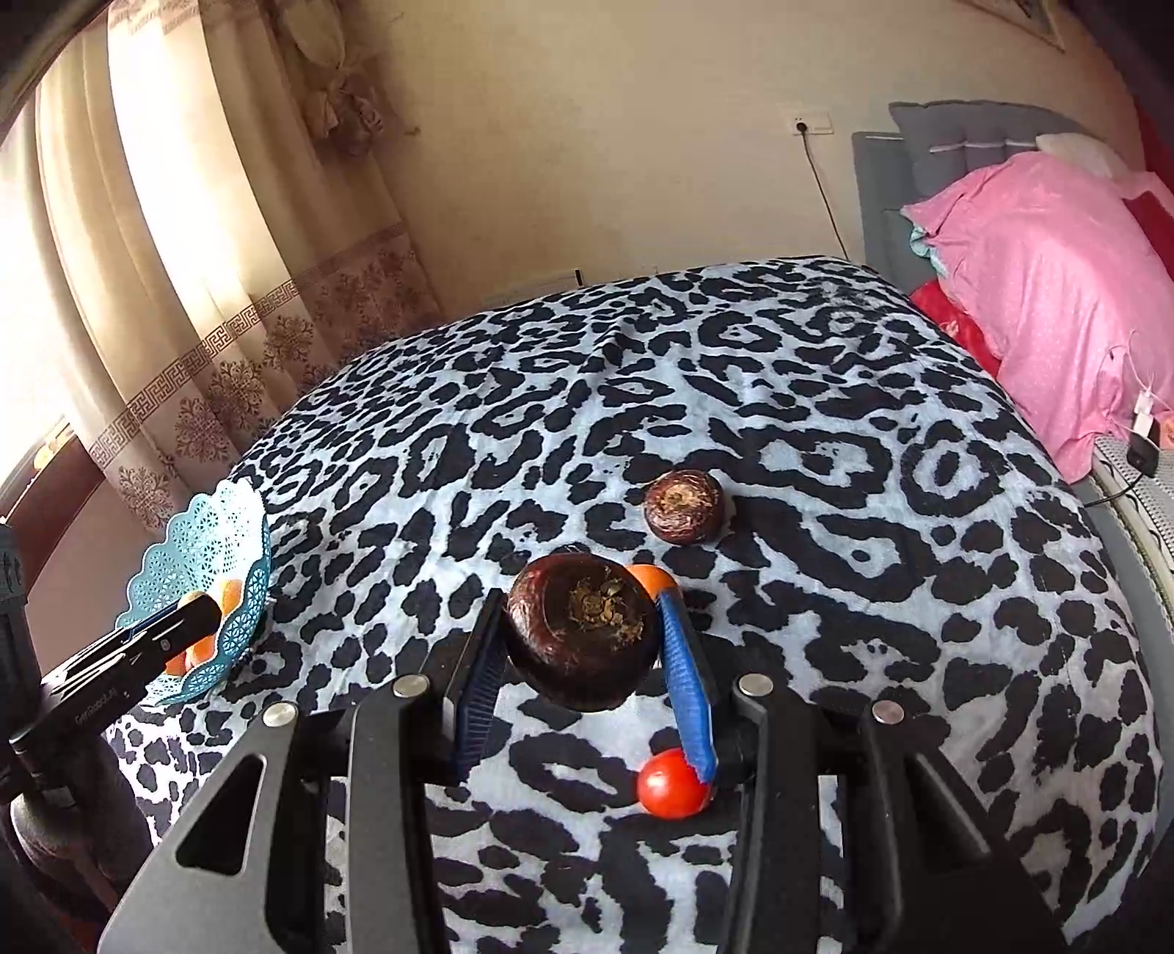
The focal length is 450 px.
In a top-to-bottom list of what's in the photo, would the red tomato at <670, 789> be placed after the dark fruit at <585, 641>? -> Yes.
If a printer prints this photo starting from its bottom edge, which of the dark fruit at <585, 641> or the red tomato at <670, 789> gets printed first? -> The red tomato.
